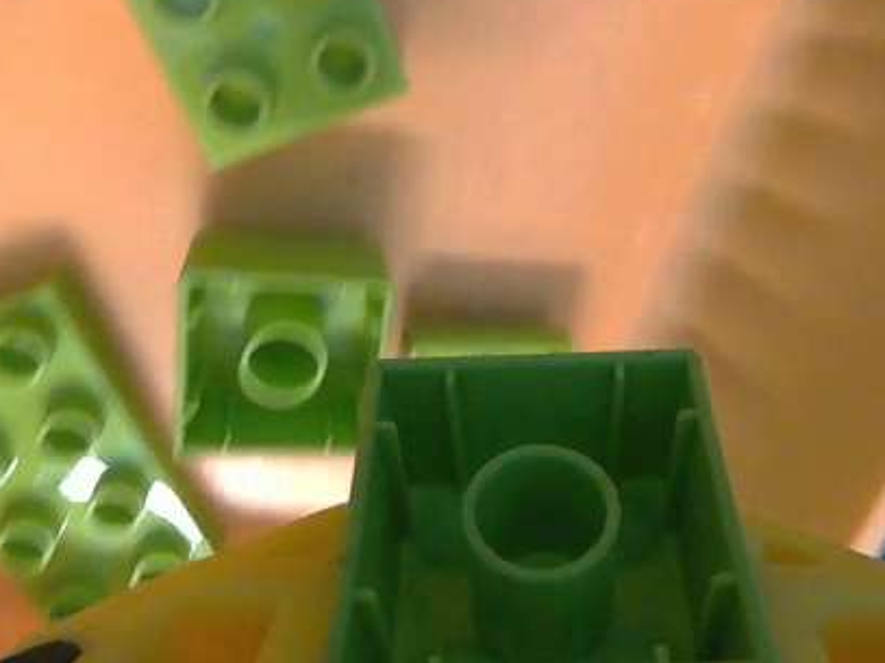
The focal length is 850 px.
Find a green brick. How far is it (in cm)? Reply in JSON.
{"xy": [283, 318], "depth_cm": 13.2}
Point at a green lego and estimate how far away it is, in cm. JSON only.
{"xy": [255, 3], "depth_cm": 11.8}
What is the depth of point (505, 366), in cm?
8.7
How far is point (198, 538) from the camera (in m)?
0.155
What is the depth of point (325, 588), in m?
0.072
